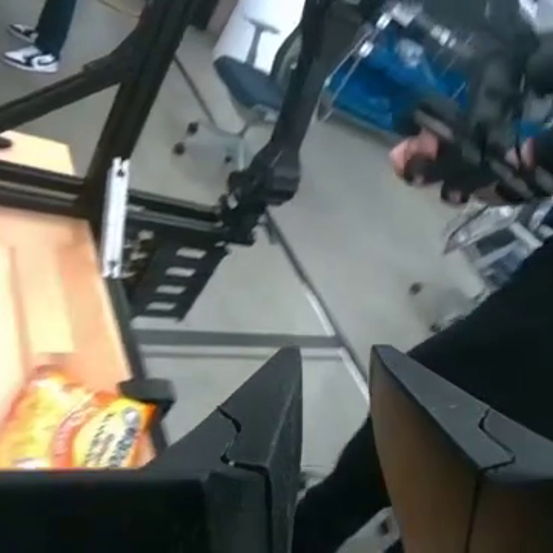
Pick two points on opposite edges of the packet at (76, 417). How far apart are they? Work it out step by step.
True size ≈ 13.0 cm
Opposite edges: (6, 417), (152, 417)
Size in pixels = 152 - 6 = 146 px
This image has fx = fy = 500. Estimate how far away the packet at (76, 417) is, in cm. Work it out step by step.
Depth = focal length × true size / size in pixels = 500 × 13.0 / 146 = 44.5 cm
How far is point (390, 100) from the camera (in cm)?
507.8
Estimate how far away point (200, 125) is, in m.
3.270
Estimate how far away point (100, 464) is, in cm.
42.2
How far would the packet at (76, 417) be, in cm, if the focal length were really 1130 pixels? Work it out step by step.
Depth = focal length × true size / size in pixels = 1130 × 13.0 / 146 = 100.6 cm
